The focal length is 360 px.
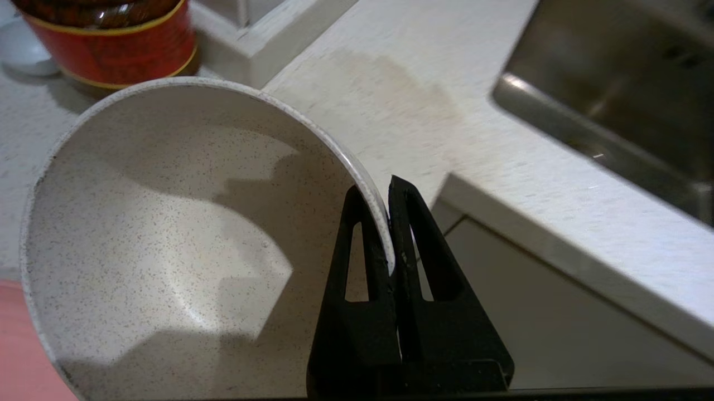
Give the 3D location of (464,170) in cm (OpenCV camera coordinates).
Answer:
(9.4, -3.1, 31.1)

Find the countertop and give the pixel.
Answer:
(424, 101)

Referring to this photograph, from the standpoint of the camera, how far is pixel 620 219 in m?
0.318

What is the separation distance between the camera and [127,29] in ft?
0.705

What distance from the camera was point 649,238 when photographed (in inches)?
12.33

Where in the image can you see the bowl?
(167, 245)

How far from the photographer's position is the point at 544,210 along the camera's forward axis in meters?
0.308

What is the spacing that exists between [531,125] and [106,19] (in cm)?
39.2

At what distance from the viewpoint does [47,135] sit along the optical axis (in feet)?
0.834

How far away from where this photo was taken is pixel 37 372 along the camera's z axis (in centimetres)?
18.0

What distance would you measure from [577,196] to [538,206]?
4.5cm

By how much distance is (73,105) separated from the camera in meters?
0.268

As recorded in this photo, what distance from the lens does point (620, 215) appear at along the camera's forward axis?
320mm

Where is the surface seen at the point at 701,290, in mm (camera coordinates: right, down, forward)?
(286, 69, 297)
